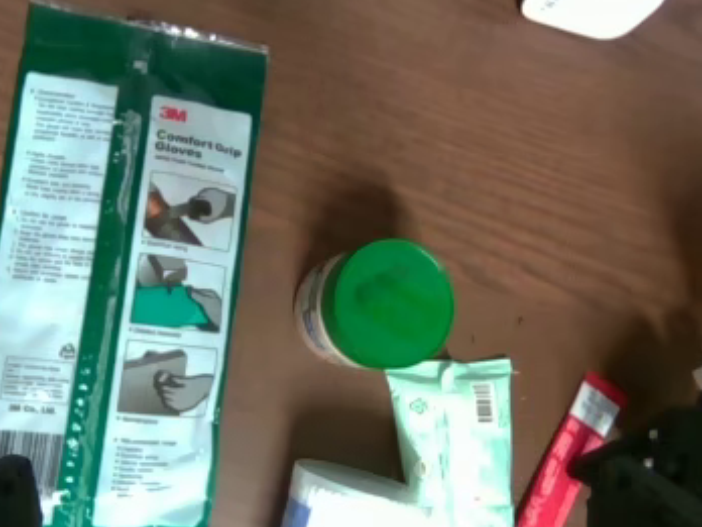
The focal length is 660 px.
The sideways correction needed to align the end effector with the red packet is 18.7 cm right.
Along the gripper's pointing direction, the red packet lies ahead of the fingertips by 28.0 cm.
